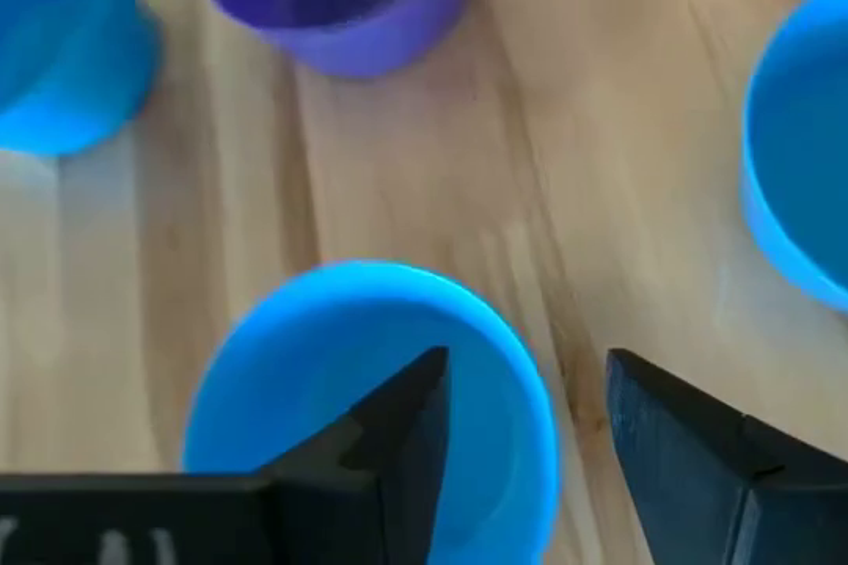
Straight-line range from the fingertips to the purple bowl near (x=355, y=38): six inches.
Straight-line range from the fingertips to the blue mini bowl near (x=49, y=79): nine inches.
